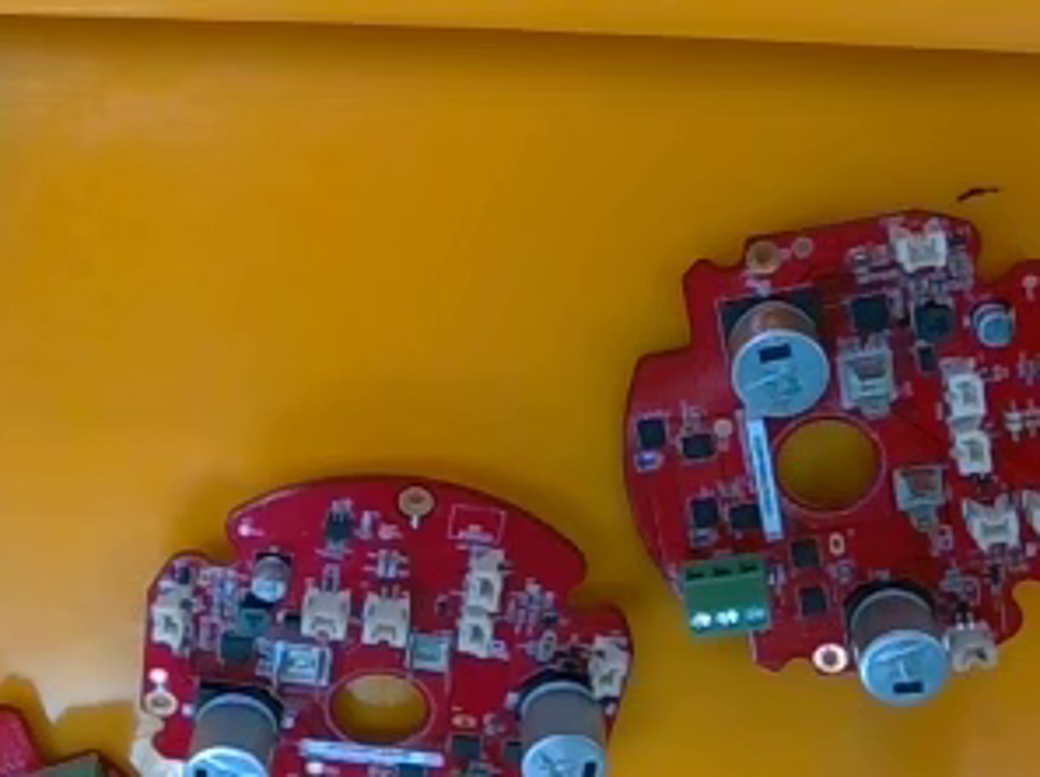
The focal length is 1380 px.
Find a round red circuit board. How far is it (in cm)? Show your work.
Pixel: (453, 610)
Endpoints: (145, 659), (628, 659)
Apparent span = 628 − 145 = 483 px
Real span ≈ 9.2 cm
Depth = focal length × real span ÷ apparent span = 1380 × 9.2 ÷ 483 = 26.3 cm
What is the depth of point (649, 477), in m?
0.259
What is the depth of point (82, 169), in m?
0.239
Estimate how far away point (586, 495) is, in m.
0.263
